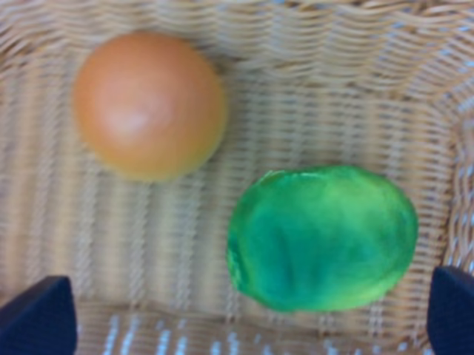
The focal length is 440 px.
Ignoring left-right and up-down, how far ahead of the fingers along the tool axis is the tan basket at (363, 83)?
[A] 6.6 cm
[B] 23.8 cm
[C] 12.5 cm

C

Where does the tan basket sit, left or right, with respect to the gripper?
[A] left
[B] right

B

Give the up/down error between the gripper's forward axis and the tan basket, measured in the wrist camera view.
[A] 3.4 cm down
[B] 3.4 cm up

B

